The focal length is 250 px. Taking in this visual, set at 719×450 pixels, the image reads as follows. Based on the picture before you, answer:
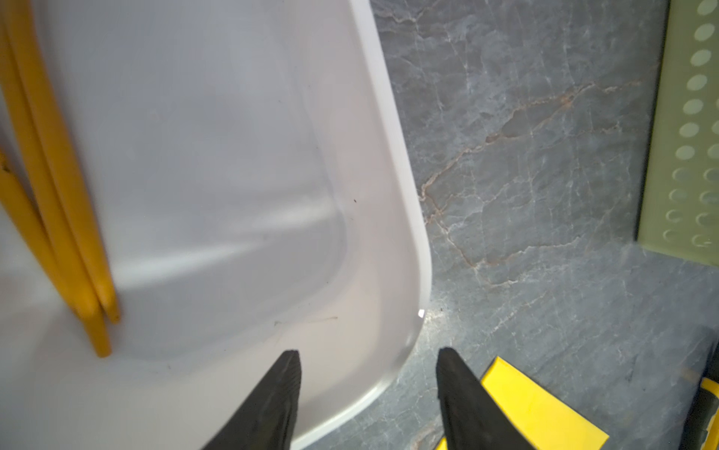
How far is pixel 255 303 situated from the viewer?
0.455ft

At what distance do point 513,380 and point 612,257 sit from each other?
131 millimetres

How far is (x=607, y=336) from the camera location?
0.237 meters

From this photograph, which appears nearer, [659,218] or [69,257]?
[69,257]

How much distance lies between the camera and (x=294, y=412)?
89 millimetres

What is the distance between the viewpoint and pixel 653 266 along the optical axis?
238 mm

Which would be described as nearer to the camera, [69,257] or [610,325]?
[69,257]

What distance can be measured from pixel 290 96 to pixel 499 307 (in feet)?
0.636

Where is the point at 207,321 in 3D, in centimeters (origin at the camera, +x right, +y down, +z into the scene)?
(-8.3, 4.9, 13.3)

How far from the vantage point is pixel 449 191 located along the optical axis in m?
0.162

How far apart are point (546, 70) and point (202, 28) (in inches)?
7.85

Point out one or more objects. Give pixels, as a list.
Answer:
- white tub [392,195]
- orange utensils [58,175]

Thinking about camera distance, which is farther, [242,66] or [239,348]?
[239,348]

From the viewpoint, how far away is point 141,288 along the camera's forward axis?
0.121 m

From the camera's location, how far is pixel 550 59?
0.167 m

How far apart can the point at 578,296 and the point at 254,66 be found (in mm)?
282

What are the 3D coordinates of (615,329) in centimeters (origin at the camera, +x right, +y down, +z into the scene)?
(23.7, 9.5, 23.8)

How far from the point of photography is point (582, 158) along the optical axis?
0.621 feet
